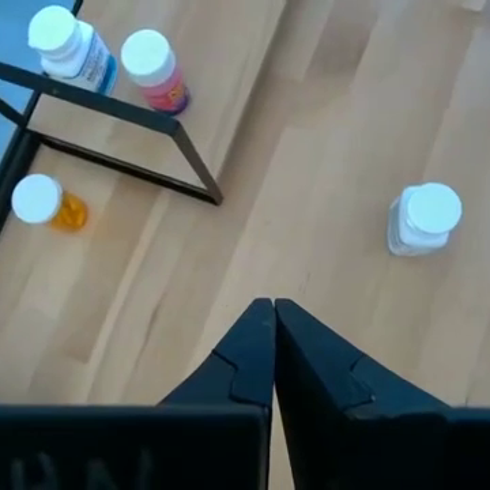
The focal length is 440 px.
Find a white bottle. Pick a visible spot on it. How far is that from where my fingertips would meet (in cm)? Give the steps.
Where the fingertips would meet: at (270, 326), depth ≈ 11.0 cm
White bottle: at (79, 61), depth ≈ 35.8 cm
Ahead = object depth − fingertip depth = 35.8 − 11.0 = 24.8 cm
Right of the fingertips ≈ -13.2 cm
Down from the fingertips ≈ -17.2 cm
Distance = √(ahead² + right² + down²) = √(24.8² + (-13.2)² + (-17.2)²) = 32.9 cm
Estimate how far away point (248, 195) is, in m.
0.434
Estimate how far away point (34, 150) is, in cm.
46.5
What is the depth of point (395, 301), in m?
0.400
